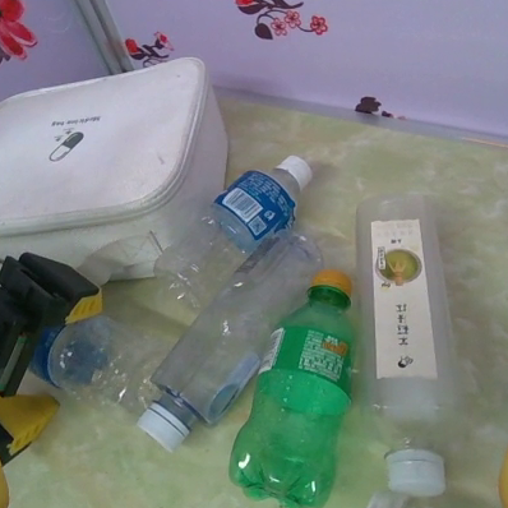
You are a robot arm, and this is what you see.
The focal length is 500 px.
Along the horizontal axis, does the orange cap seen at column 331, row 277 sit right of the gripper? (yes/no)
yes

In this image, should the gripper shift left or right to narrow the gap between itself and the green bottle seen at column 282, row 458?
right

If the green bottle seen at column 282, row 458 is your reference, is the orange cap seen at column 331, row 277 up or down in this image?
up

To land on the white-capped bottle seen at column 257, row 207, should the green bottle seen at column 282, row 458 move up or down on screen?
up

